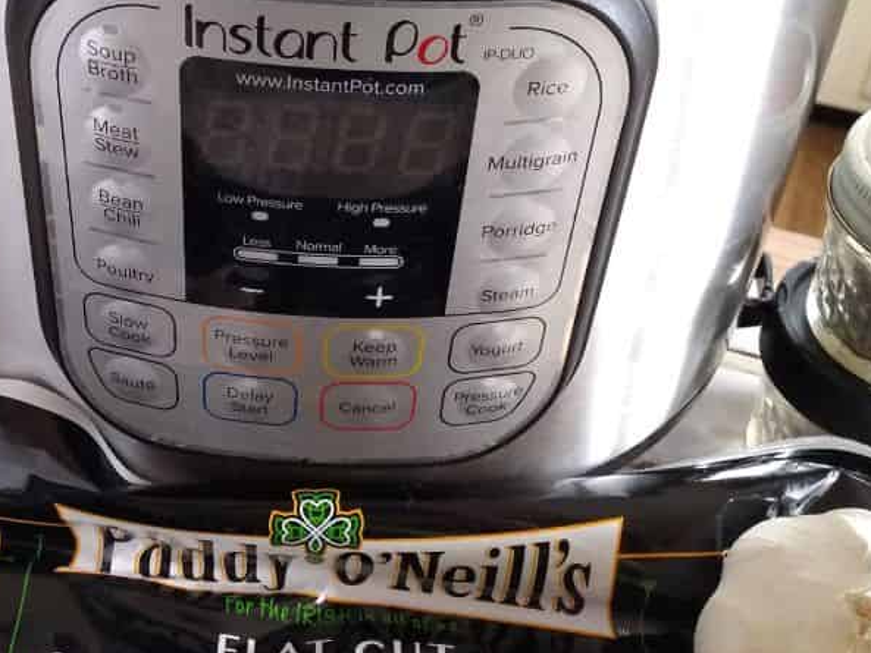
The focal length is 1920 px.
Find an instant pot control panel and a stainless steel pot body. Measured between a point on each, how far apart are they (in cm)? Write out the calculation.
Instant pot control panel: pixel (325, 204), depth ≈ 45.6 cm
Stainless steel pot body: pixel (676, 198), depth ≈ 47.6 cm
Difference across the image ≈ 8.7 cm
Depth difference = 47.6 - 45.6 = 2.0 cm
Total distance = √(difference across the image² + depth difference²) = √(8.7² + 2.0²) = 8.9 cm
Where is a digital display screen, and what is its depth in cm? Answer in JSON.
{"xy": [326, 128], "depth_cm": 44.1}
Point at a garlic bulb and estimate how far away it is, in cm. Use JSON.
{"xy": [845, 647], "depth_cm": 45.6}
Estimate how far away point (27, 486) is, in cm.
51.5
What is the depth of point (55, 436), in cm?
52.3
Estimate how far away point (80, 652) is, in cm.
48.2
